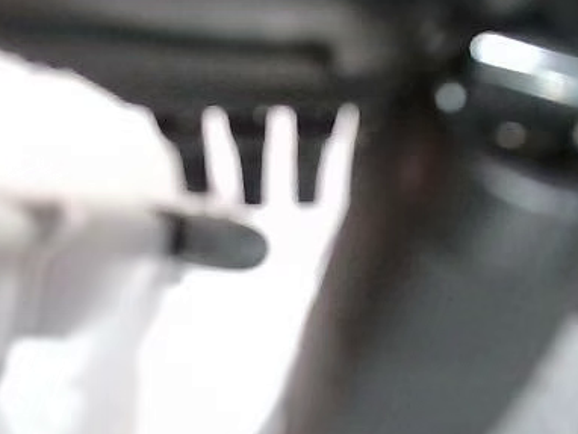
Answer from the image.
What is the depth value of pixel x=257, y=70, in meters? 0.065m
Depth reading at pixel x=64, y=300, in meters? 0.215m
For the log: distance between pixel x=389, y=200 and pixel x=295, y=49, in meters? 0.026m
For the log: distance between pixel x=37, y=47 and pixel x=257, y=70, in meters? 0.029m
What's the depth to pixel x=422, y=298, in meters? 0.072m
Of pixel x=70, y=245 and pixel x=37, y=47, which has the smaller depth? pixel x=37, y=47
